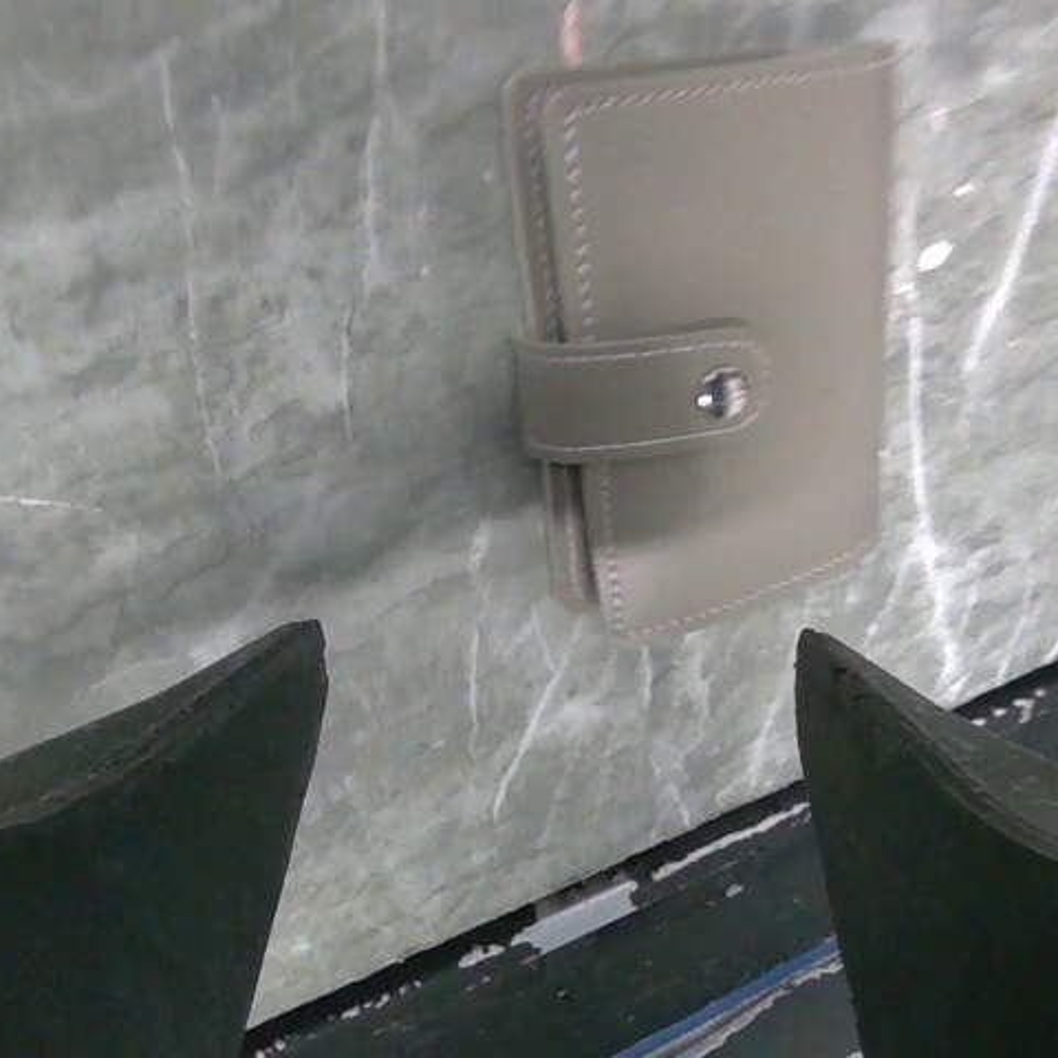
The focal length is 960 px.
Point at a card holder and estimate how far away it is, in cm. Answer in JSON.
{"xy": [699, 170], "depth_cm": 15.6}
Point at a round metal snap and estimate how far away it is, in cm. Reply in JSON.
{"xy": [726, 384], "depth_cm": 16.9}
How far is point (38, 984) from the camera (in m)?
0.07
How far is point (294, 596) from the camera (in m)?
0.17
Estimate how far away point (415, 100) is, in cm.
15.4
